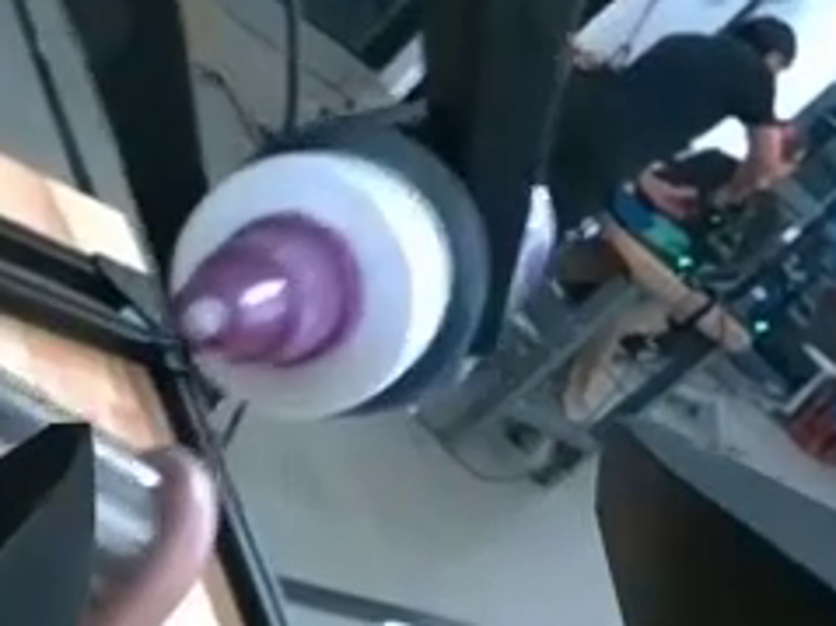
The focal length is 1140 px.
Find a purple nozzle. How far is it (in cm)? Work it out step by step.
Pixel: (267, 299)
Opposite edges: (216, 355), (335, 236)
Size in pixels = √((335 - 216)² + (355 - 236)²) = 168 px
Real size ≈ 1.7 cm
Depth = focal length · real size / size in pixels = 1140 · 1.7 / 168 = 11.5 cm
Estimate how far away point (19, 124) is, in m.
3.06
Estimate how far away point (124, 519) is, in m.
0.17
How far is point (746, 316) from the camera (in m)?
3.71
